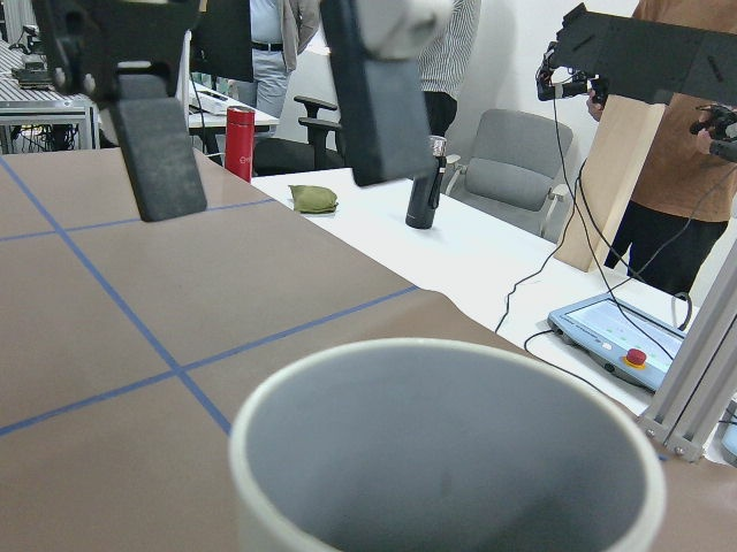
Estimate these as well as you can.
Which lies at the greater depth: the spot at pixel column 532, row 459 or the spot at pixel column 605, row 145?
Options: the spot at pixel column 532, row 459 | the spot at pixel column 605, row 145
the spot at pixel column 605, row 145
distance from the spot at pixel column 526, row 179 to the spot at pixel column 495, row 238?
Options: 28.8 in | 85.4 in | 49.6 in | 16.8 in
49.6 in
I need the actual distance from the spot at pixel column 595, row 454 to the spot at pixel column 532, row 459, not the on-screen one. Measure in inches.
0.7 in.
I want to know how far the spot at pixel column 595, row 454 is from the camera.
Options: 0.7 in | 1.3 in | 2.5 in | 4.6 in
4.6 in
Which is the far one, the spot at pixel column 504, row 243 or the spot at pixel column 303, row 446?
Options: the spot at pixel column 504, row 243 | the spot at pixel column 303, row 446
the spot at pixel column 504, row 243
